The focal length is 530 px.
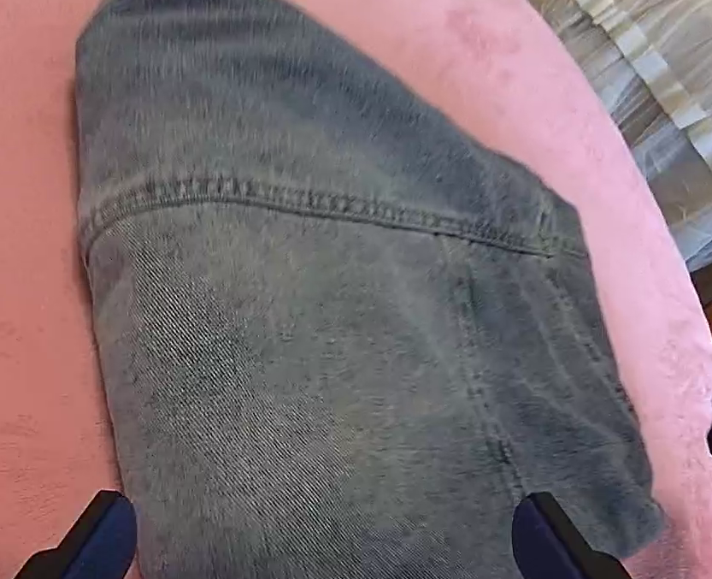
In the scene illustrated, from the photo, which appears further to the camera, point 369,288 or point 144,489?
point 369,288

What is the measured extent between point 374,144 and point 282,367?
127mm

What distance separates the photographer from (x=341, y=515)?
0.16m

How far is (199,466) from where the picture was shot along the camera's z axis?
5.80 inches

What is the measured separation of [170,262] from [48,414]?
0.07 meters

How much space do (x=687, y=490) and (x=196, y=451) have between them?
372mm

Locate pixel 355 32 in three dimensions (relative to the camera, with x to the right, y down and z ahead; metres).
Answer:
(0.002, -0.208, 0.388)

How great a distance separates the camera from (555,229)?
0.33 meters

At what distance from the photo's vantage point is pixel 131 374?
0.529 feet

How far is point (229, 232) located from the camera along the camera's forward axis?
0.19m

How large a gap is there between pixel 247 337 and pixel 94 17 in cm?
21.0

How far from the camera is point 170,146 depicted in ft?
0.63

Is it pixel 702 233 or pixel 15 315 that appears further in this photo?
pixel 702 233

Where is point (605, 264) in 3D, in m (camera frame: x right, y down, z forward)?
(0.203, -0.025, 0.395)

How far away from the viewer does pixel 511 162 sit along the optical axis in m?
0.32

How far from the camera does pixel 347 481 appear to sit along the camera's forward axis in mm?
164
